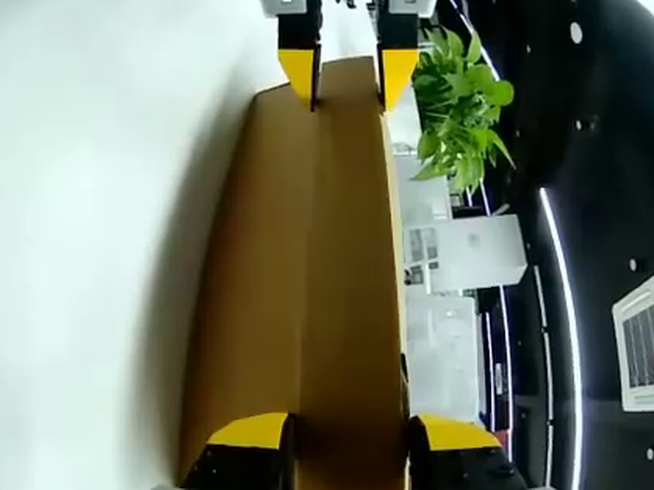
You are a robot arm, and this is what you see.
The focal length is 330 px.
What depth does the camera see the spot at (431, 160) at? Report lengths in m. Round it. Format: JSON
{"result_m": 0.68}
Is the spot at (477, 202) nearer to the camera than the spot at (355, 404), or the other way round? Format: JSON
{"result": "spot at (355, 404)"}
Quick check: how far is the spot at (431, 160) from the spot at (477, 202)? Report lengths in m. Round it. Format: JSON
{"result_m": 5.25}
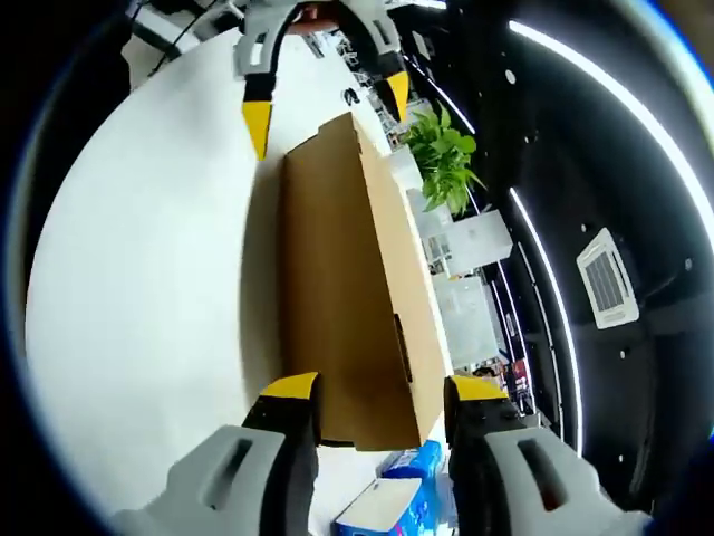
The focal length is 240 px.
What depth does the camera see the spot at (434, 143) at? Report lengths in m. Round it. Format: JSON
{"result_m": 0.60}
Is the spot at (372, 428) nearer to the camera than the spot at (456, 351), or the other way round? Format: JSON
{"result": "spot at (372, 428)"}
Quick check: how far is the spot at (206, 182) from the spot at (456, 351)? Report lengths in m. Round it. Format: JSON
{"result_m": 1.19}
